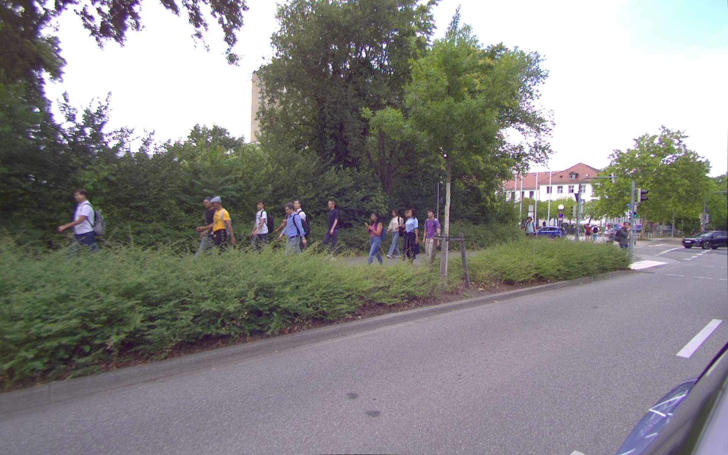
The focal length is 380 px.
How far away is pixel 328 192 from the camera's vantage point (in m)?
13.4

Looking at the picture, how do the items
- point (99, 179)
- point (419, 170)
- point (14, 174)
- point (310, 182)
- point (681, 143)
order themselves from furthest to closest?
point (681, 143), point (419, 170), point (310, 182), point (99, 179), point (14, 174)

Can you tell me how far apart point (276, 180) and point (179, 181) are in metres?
3.16

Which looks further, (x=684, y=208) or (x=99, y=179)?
(x=684, y=208)

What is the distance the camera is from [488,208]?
21.3m

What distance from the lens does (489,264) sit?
8.97m

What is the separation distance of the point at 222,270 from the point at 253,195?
781 centimetres

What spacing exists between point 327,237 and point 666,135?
50.2 m

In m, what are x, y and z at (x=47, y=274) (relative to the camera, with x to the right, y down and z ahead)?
(-3.05, 0.49, 3.69)

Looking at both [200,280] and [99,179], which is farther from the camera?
[99,179]

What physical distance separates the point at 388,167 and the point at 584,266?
12358 millimetres

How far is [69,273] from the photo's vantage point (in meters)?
3.63

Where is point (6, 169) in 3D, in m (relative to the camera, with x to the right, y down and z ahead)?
(-7.37, -1.08, 7.87)

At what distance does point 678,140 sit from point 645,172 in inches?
226

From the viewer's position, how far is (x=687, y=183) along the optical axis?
3813 centimetres

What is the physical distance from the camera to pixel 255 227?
1057cm

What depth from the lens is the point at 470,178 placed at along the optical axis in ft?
79.7

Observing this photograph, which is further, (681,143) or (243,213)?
(681,143)

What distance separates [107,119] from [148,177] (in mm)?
1935

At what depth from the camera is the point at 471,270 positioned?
28.2 feet

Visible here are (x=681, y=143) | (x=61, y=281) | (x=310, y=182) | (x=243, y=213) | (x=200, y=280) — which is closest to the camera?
(x=61, y=281)

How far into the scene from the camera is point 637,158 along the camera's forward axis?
41.6m

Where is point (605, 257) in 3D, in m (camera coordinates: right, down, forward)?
(7.52, 1.01, 11.49)
